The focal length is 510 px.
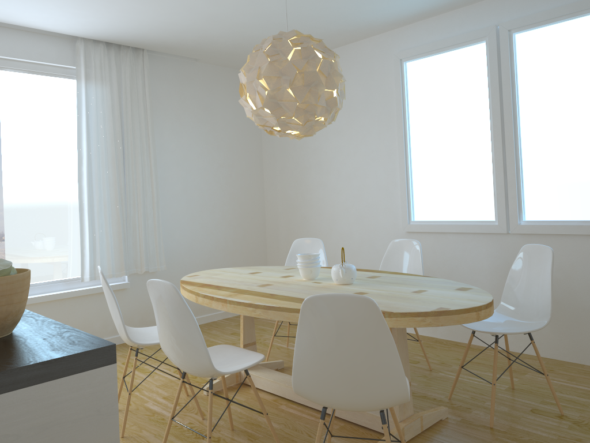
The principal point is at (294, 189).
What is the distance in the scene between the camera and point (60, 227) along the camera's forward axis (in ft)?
14.4

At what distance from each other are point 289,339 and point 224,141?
223 centimetres

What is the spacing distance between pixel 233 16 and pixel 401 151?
5.97 ft

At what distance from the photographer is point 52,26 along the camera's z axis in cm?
410

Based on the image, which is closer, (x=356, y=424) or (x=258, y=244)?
(x=356, y=424)

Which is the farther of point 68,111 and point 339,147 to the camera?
point 339,147

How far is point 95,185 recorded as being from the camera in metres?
4.42

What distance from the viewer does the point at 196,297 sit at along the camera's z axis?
9.59 ft

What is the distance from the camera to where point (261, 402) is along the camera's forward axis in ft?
8.06

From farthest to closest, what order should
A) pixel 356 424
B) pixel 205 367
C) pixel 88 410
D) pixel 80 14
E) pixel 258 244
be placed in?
pixel 258 244, pixel 80 14, pixel 356 424, pixel 205 367, pixel 88 410

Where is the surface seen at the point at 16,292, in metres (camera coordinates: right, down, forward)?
(-0.63, 0.23, 1.15)

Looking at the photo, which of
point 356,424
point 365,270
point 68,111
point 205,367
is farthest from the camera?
point 68,111

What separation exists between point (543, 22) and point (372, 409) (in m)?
3.05

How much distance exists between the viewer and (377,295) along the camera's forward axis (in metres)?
2.57

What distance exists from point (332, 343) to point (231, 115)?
4.13m

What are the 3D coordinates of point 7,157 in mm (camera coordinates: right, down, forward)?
(-2320, -258, 4110)

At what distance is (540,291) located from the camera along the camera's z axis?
2885 millimetres

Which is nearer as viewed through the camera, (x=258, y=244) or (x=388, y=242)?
(x=388, y=242)

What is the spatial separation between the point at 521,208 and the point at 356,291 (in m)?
1.75

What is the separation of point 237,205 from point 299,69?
3.05 m

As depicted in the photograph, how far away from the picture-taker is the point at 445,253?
167 inches

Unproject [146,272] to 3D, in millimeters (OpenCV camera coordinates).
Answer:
(-1399, 784, 4810)

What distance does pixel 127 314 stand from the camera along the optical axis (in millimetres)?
4657
